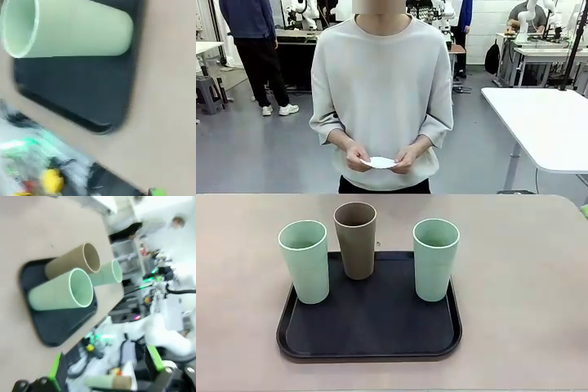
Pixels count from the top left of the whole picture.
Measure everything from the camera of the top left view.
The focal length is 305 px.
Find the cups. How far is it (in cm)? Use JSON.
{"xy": [67, 21], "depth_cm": 32.0}
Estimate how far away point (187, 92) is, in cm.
33.8
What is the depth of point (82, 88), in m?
0.50
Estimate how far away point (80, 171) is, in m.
0.76
